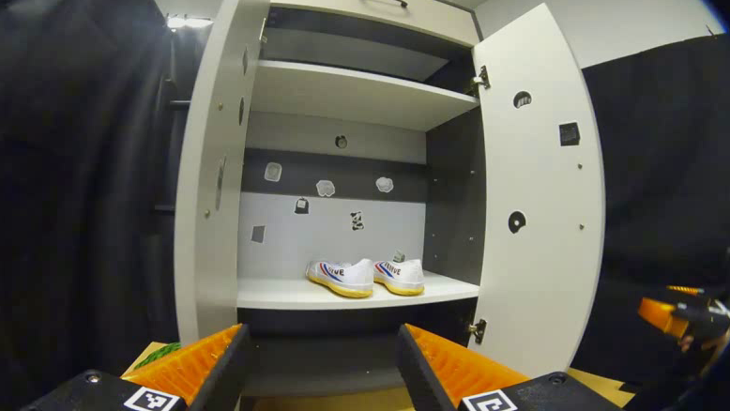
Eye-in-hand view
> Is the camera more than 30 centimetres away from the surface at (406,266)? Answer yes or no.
yes
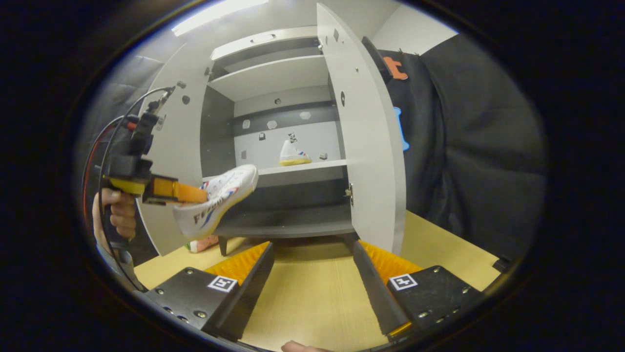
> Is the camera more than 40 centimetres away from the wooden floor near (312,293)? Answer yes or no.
no
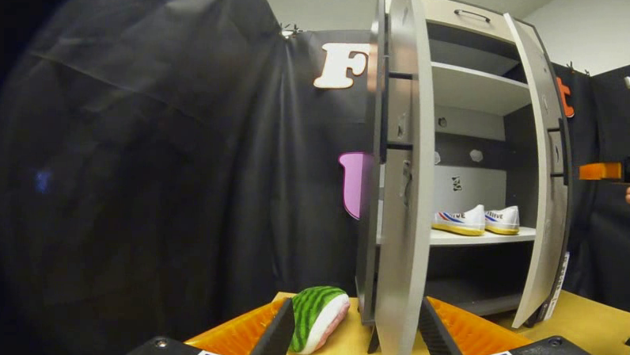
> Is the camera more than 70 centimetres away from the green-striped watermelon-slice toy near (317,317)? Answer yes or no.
no
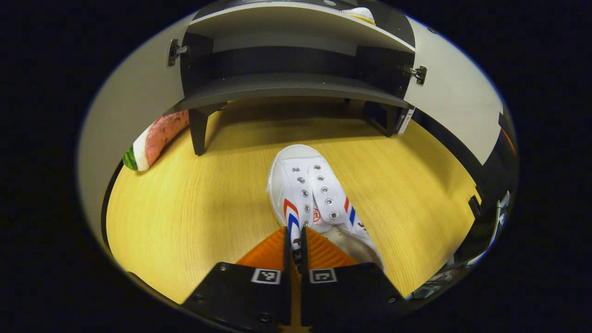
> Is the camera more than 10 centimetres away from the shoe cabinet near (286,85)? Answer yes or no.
yes
